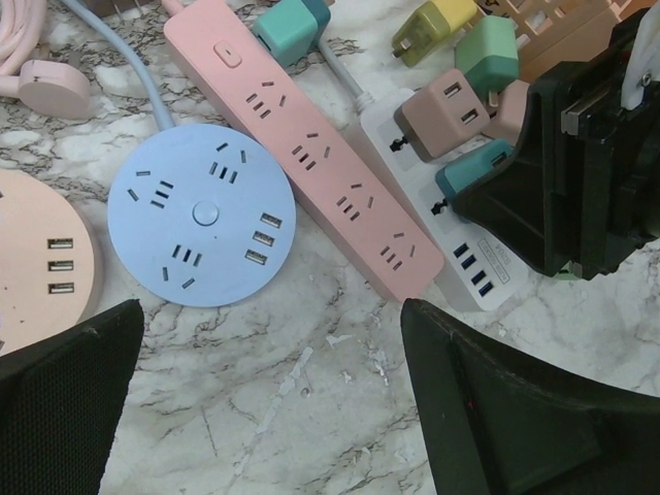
Question: What sign is the round blue socket's horizontal offset from centre if leftward counts as positive, positive or negative?
Answer: positive

Question: If the left side of the image is trimmed away right up to the gripper, is the round blue socket removed?
Answer: yes

Question: Someone sees this photo directly on a screen. Which half, left or right, should they look at to find the white power strip at (485, 273)?
Answer: right

Question: After the wrist spins the camera half a turn around its viewing axis, where would the white power strip at (485, 273) be relative to the teal plug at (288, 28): left or right?
Answer: left

